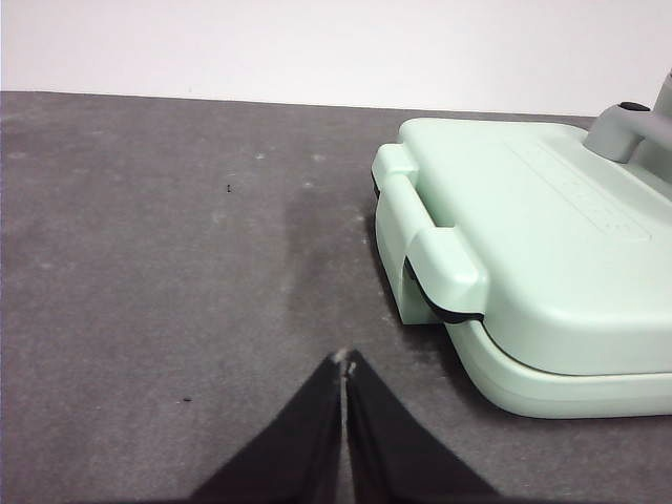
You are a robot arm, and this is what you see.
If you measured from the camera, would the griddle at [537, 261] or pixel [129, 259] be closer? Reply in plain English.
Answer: Should be the griddle at [537, 261].
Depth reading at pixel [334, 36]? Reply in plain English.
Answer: It's roughly 63.6 cm from the lens.
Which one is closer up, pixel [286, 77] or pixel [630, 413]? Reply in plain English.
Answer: pixel [630, 413]
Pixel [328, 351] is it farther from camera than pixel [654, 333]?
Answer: Yes
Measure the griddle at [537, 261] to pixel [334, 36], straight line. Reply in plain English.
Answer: About 51.6 cm apart.
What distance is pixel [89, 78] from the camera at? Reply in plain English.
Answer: Depth: 61.9 cm.
